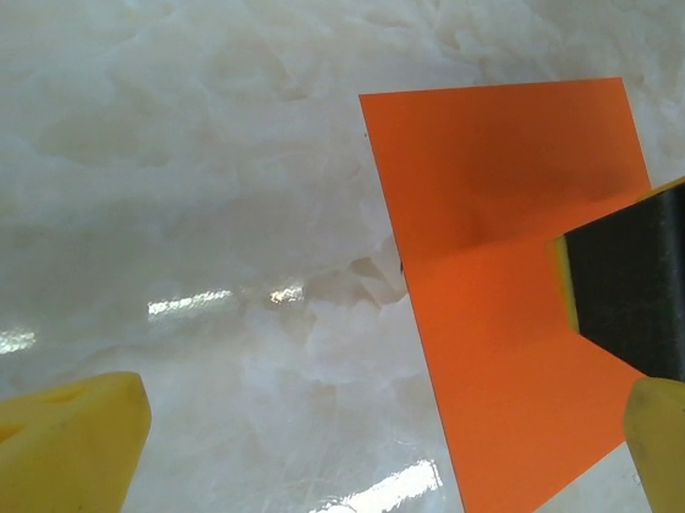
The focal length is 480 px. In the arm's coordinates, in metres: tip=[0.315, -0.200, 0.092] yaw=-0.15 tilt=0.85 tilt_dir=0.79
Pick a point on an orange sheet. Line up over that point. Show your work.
Orange sheet: pixel (491, 171)
Spot straight below the gripper: (255, 365)
Offset right in the picture ~ 0.106 m
Offset up in the picture ~ 0.083 m
Picture right, in the arm's axes = (cos(yaw), sin(yaw)) = (cos(-0.15), sin(-0.15)) = (0.989, -0.149)
Picture up, in the arm's axes = (-sin(yaw), cos(yaw)) = (0.149, 0.989)
Move = offset right * picture right + offset up * picture up = 0.106 * (0.989, -0.149) + 0.083 * (0.149, 0.989) = (0.117, 0.066) m
Target = tip + move = (0.315, -0.200) + (0.117, 0.066) = (0.432, -0.134) m
Distance to move = sqrt(0.117**2 + 0.066**2) = 0.134 m
Lined up to begin with (within 0.02 m)? 0.134 >= 0.02, so no
